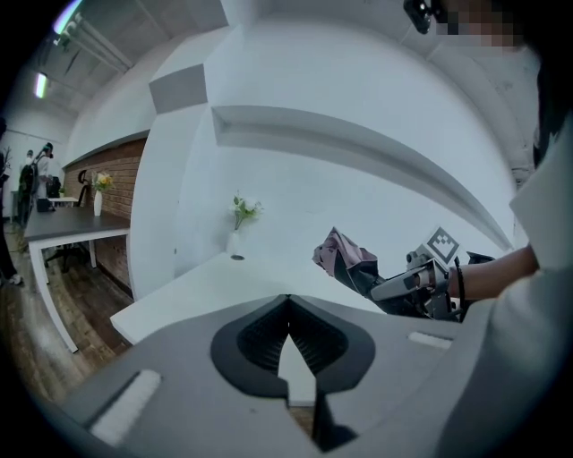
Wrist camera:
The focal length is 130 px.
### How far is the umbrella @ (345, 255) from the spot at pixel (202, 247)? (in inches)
The distance is about 29.1 in.

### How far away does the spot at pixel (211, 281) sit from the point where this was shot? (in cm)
I'd say 36.7 cm.

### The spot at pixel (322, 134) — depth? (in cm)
The camera is 64.0 cm from the spot at pixel (322, 134).

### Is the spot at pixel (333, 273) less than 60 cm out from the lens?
yes

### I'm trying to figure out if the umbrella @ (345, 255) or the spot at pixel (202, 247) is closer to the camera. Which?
That's the umbrella @ (345, 255).

